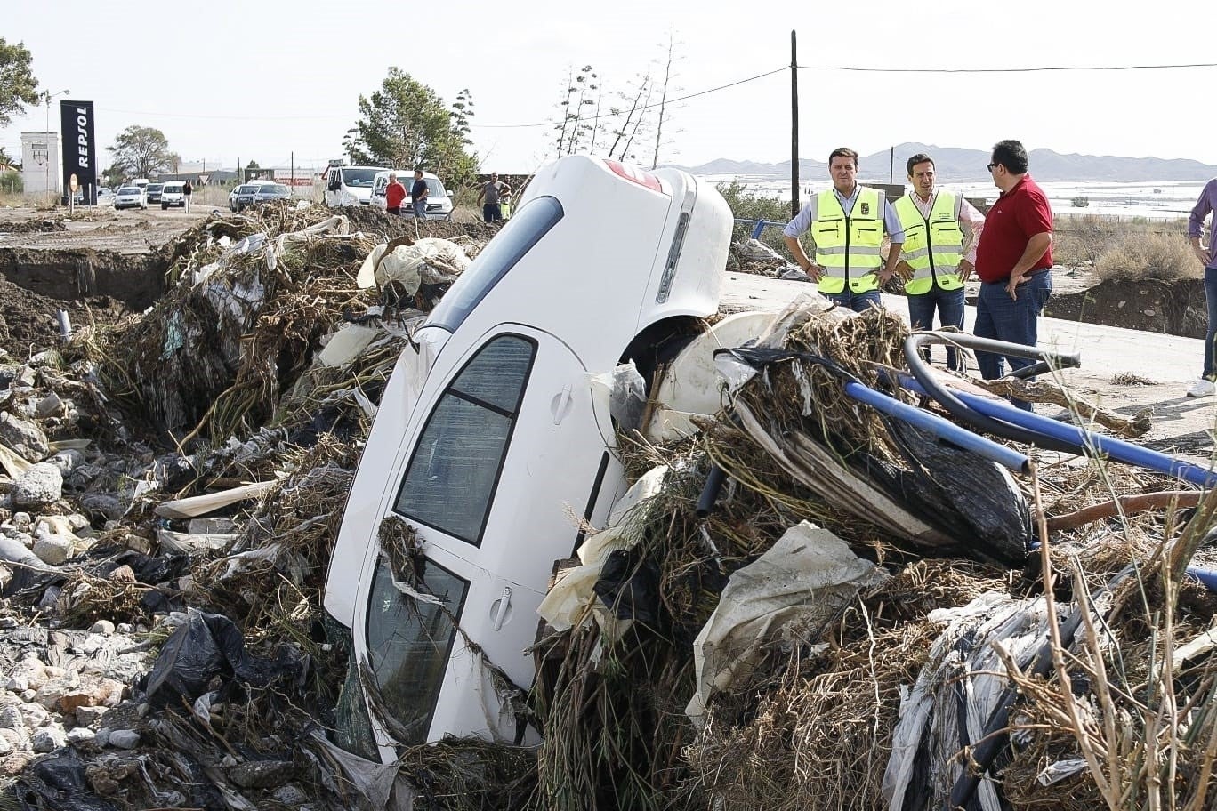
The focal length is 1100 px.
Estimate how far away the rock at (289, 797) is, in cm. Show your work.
Edges: (271, 797), (306, 797)
Actual size ≈ 14.9 cm
Size in the image = 306 - 271 = 35 px
Distance from the camera = focal length · actual size / size in the image = 1100 · 14.9 / 35 = 468.3 cm
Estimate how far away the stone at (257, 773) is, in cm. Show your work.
Edges: (228, 774), (293, 774)
Actual size ≈ 28.2 cm
Size in the image = 293 - 228 = 65 px
Distance from the camera = focal length · actual size / size in the image = 1100 · 28.2 / 65 = 477.2 cm
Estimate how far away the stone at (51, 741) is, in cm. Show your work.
Edges: (31, 739), (67, 739)
Actual size ≈ 16.1 cm
Size in the image = 67 - 31 = 36 px
Distance from the camera = focal length · actual size / size in the image = 1100 · 16.1 / 36 = 491.9 cm
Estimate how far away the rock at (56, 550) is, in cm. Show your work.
Edges: (32, 549), (74, 549)
Actual size ≈ 28.8 cm
Size in the image = 74 - 32 = 42 px
Distance from the camera = focal length · actual size / size in the image = 1100 · 28.8 / 42 = 754.3 cm
